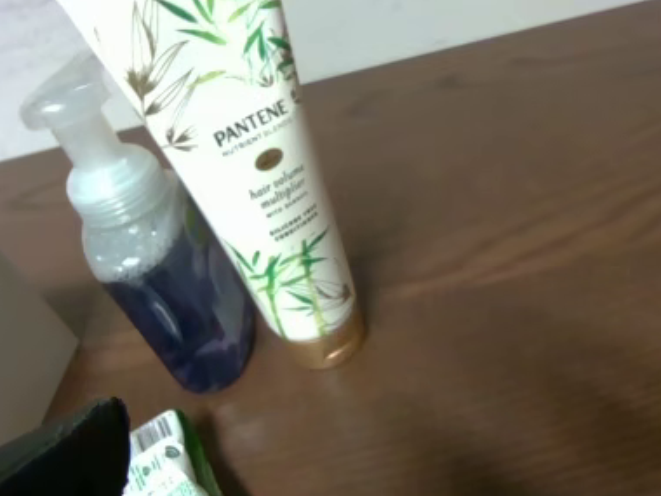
closer one (pixel (338, 446), pixel (500, 14)) = pixel (338, 446)
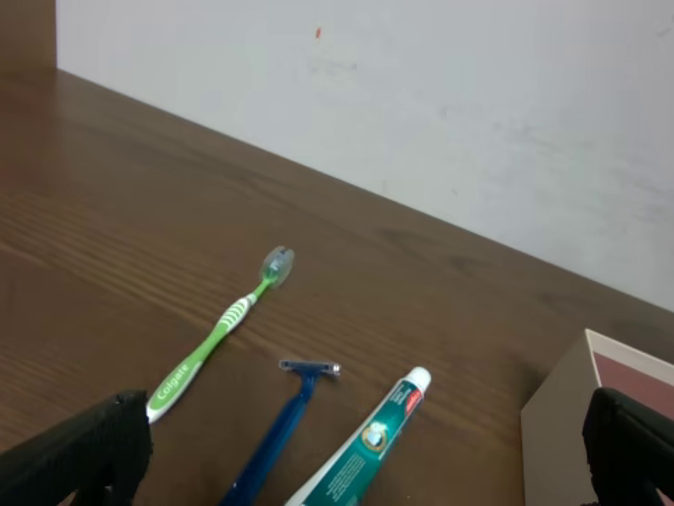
closer one (pixel (30, 236), pixel (652, 66)) = pixel (30, 236)
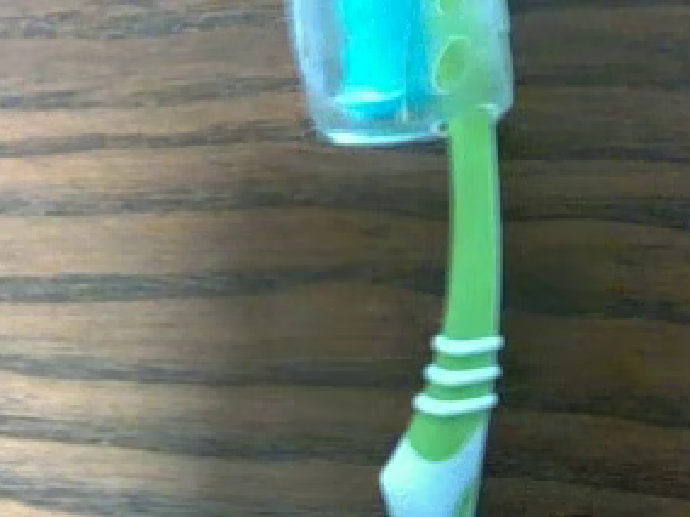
closer one (pixel (589, 127), pixel (8, 450)) = pixel (589, 127)
